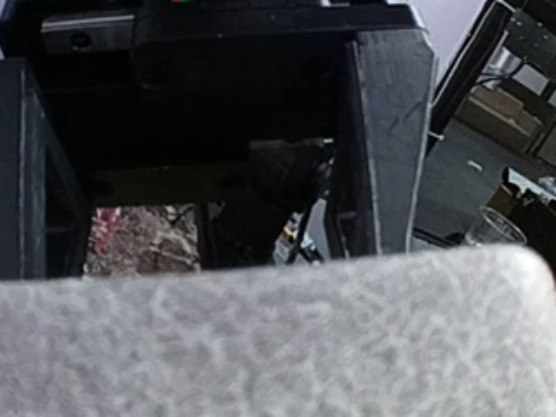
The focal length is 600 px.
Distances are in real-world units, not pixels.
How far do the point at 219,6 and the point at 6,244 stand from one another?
7.5cm

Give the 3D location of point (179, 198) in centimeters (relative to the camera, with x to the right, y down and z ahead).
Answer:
(-3.0, -0.3, 17.9)

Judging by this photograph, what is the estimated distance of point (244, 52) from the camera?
136mm

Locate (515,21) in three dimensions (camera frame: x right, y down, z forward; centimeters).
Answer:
(32.4, -23.9, 73.2)

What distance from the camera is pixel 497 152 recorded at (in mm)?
4518

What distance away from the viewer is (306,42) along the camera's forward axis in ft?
0.444

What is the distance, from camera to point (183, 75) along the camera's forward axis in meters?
0.139

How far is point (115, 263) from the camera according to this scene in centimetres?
47.3

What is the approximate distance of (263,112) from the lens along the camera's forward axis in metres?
0.157

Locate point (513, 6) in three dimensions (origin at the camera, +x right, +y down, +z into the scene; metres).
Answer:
(0.321, -0.258, 0.725)

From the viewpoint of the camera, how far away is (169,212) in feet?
1.921

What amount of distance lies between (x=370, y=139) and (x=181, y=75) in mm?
48

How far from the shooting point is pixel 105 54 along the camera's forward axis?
0.146 m

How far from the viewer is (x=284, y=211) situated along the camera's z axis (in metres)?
0.543
